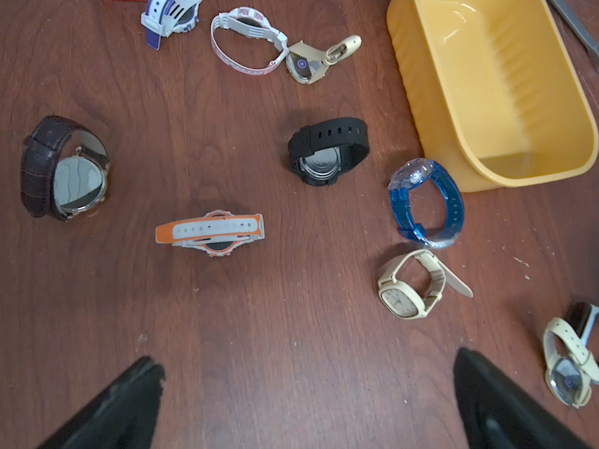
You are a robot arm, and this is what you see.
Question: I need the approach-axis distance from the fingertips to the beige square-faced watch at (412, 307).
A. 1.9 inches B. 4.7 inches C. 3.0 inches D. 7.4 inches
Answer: B

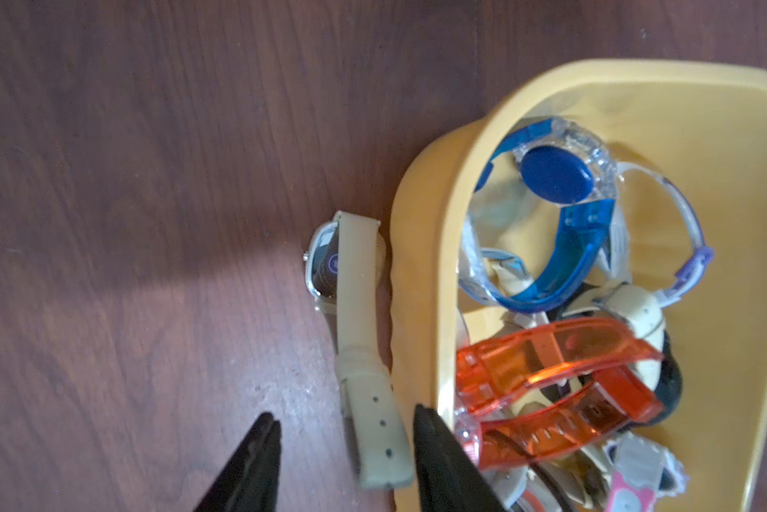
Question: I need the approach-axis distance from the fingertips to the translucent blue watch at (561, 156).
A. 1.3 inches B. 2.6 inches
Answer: B

